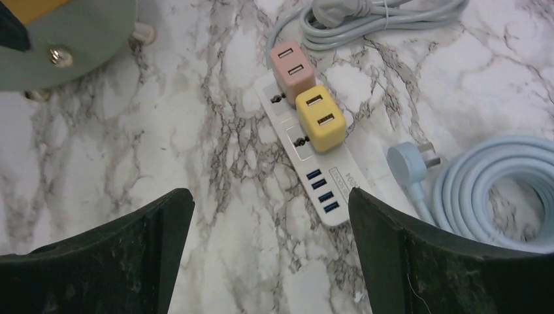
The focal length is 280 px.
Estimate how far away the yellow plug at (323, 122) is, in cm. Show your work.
Physical size: about 5.0 cm
Endpoints: (306, 91), (336, 146)
Size in the image = sqrt((336 - 306)^2 + (146 - 91)^2) = 63 px
Distance = focal length * physical size / size in the image = 280 * 5.0 / 63 = 22.2 cm
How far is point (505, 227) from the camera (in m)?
0.235
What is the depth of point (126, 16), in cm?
30.1
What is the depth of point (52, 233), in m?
0.303
